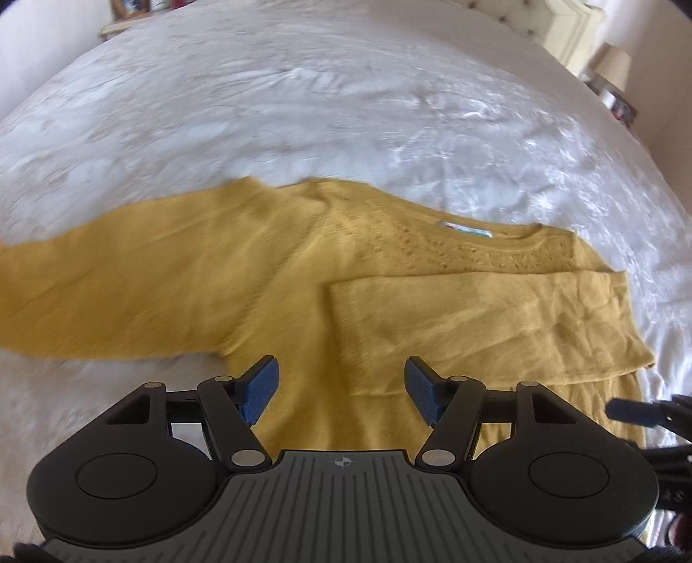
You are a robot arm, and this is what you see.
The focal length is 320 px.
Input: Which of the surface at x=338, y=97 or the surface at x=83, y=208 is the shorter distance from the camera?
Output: surface at x=83, y=208
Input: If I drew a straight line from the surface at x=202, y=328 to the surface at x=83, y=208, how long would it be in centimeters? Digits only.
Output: 19.0
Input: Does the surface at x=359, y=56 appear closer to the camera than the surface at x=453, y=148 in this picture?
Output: No
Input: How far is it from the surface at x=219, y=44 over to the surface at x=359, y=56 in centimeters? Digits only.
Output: 28.0
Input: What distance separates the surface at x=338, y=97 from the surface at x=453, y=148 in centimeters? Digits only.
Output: 17.1
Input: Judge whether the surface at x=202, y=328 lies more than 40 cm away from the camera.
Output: No
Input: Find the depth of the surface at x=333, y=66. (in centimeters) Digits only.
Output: 45.2
